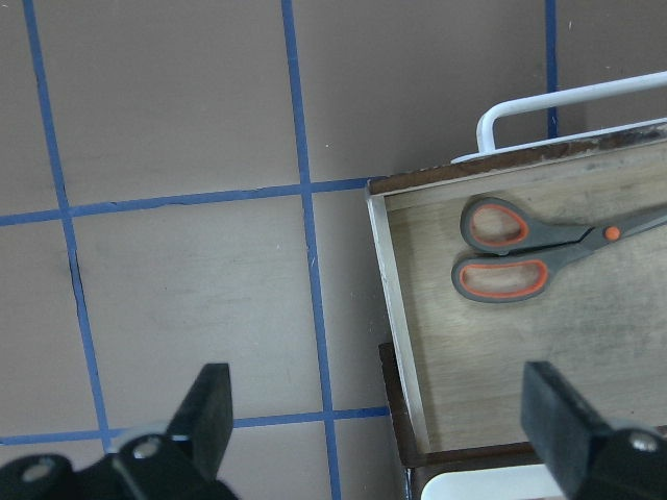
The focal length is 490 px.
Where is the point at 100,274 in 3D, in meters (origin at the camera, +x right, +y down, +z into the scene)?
(-0.242, 0.026, 0.488)

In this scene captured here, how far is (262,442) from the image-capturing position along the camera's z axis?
51.3 cm

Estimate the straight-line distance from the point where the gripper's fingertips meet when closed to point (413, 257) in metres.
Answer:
0.21

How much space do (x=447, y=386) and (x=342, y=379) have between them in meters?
0.16

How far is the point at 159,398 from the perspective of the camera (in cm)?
50.7

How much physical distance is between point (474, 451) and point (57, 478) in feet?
0.84

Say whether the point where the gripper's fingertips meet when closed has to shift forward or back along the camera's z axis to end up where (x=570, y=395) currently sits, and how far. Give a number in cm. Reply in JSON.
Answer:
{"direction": "back", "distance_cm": 4.1}

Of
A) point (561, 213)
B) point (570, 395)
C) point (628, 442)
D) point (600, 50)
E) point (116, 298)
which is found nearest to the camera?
point (628, 442)

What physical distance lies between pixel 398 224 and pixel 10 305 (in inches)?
16.04

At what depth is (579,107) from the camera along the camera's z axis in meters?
0.46

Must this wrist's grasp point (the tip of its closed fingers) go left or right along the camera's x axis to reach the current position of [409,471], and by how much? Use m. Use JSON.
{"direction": "right", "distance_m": 0.029}

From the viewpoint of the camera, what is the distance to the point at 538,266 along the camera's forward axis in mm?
359

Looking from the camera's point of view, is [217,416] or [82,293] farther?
[82,293]

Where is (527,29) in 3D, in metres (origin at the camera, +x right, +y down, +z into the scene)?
(0.172, -0.203, 0.449)

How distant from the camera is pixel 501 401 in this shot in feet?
1.21

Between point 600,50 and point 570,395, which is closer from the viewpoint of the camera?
point 570,395

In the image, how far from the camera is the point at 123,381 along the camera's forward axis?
1.655 feet

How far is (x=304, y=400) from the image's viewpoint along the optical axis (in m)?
0.51

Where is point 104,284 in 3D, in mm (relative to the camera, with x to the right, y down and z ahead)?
(-238, 36, 489)

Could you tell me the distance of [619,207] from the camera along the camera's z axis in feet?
1.18

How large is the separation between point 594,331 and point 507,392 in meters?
0.08

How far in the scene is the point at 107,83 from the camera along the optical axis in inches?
18.10

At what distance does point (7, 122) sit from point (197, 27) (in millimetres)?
206

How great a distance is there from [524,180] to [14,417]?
0.55 m

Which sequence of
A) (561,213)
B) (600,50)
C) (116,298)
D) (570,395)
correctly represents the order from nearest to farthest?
(570,395) → (561,213) → (600,50) → (116,298)

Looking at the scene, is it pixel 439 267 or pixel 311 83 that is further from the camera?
pixel 311 83

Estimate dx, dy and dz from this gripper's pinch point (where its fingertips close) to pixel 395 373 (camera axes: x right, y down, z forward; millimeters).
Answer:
(35, 69, 262)
